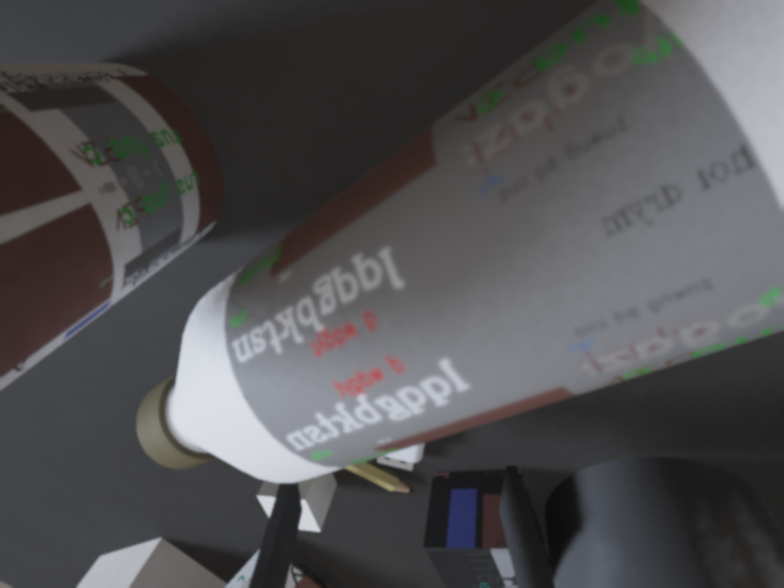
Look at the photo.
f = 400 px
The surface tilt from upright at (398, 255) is 53°.
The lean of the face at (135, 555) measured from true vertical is 0°.
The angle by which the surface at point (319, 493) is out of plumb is 0°.
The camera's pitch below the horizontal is 56°.
